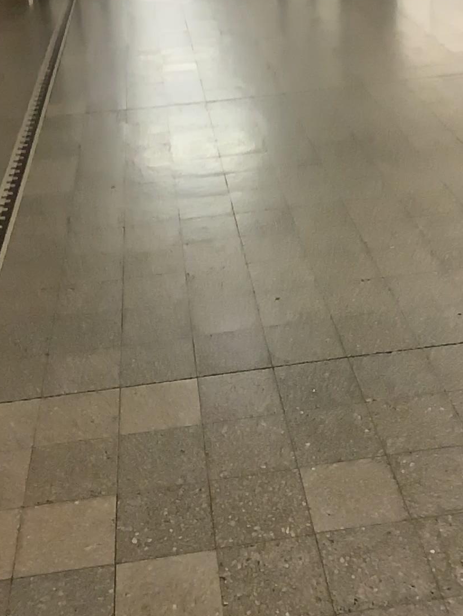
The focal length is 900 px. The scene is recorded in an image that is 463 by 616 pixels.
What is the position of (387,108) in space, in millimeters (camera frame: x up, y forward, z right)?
(916, 4067, 718)

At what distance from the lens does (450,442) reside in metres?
2.05

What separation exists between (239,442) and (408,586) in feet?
1.83

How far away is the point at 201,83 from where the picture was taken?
4.59m

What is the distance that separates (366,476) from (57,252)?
4.93 feet

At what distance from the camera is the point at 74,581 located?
5.89 ft

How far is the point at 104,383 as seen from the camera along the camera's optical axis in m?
2.38

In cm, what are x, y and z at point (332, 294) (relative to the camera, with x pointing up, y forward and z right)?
(4, 267, 30)

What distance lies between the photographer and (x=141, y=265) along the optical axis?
2939mm

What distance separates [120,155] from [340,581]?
247 centimetres

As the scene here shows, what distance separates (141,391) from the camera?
2341 mm

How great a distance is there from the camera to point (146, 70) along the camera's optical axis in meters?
4.85

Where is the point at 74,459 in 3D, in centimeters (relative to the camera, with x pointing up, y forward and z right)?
(-35, 212, -36)

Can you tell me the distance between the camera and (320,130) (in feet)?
12.8

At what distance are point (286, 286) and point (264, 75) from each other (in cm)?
222

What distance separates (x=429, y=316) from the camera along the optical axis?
2516 millimetres
